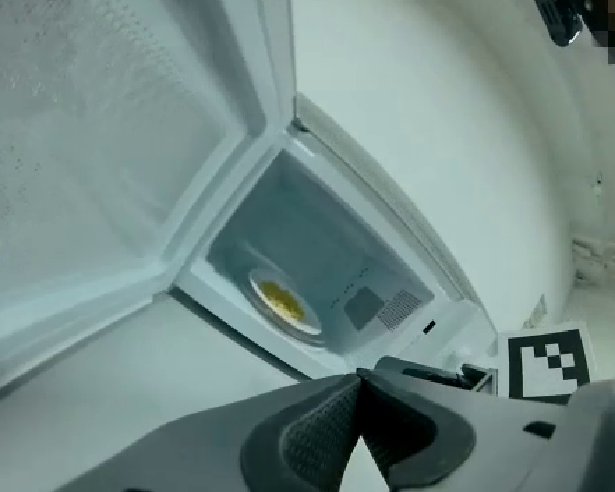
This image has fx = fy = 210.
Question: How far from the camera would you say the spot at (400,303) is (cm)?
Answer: 34.1 cm

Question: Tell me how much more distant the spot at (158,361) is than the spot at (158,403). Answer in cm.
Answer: 3.3 cm

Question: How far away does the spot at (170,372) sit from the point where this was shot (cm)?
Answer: 14.9 cm

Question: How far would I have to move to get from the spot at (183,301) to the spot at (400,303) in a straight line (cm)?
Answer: 34.1 cm

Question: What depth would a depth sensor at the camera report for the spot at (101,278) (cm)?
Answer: 11.0 cm

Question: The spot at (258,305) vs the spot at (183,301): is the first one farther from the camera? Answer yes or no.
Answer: yes

